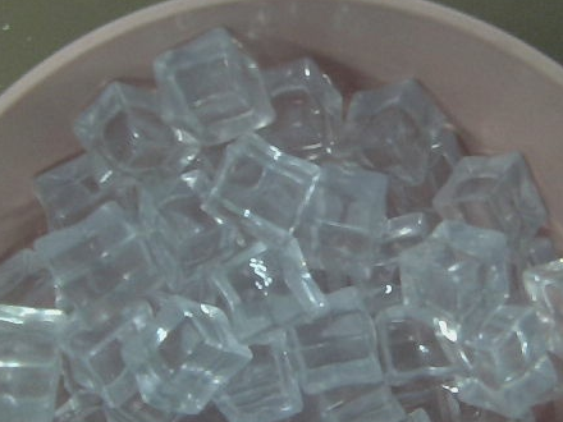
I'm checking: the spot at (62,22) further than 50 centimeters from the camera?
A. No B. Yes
A
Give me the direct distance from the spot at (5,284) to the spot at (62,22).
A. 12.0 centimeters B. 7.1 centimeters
A
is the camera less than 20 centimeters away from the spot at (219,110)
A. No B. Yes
B
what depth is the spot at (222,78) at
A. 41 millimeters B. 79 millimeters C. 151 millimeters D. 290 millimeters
C
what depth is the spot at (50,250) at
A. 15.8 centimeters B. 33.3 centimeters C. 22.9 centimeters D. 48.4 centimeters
A
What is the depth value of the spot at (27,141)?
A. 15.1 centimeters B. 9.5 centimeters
A
